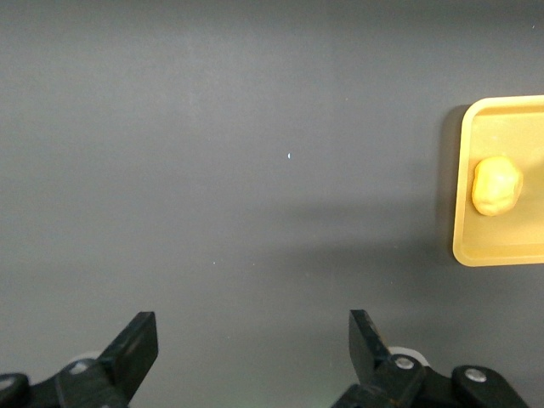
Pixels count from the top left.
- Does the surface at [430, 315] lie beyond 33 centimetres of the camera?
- yes
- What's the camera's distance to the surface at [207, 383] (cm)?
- 61.6 centimetres
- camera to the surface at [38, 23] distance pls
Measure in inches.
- 18.8 inches
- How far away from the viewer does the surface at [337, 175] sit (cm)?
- 52.9 centimetres
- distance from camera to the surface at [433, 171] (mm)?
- 528 millimetres
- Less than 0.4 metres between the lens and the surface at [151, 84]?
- no
